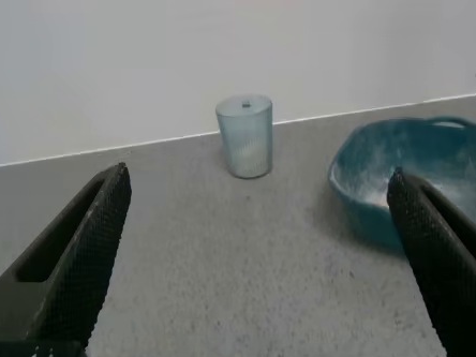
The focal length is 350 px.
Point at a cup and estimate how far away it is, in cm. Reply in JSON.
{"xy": [246, 135], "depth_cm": 49.4}
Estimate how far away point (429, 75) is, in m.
0.648
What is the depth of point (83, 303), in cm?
8.3
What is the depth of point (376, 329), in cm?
31.0
